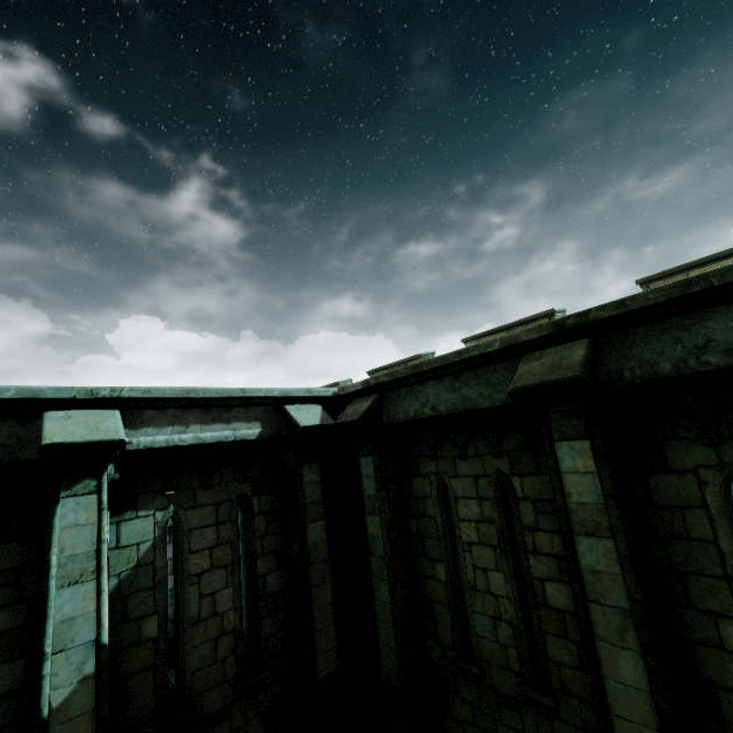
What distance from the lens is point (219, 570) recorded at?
5436 mm

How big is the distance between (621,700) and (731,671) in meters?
0.93

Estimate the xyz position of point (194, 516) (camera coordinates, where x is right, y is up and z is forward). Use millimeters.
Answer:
(-2475, -2162, 5388)

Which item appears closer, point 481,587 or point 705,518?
point 705,518

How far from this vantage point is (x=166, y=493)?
5.14m

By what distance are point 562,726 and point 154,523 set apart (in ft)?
18.0

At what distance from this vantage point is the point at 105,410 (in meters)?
4.71

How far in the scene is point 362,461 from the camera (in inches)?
248

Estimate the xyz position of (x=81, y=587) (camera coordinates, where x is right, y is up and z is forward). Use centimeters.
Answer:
(-312, -243, 410)

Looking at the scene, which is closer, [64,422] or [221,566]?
[64,422]

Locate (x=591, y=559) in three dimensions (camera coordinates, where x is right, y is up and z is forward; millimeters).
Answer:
(2186, -1883, 3663)

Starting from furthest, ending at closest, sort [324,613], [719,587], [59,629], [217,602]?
[324,613] → [217,602] → [59,629] → [719,587]

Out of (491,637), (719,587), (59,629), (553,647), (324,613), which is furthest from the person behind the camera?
(324,613)

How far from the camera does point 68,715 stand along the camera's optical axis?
3.82 meters

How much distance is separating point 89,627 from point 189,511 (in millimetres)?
1578

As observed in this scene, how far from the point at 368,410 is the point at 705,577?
13.6 ft

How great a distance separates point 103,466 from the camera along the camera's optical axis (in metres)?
4.44

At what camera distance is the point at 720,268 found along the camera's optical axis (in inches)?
123

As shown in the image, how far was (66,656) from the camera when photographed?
390 centimetres

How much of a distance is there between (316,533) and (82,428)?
3.62m

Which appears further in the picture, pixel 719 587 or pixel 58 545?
pixel 58 545

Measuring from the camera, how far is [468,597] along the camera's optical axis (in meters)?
5.18

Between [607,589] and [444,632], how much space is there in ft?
9.32
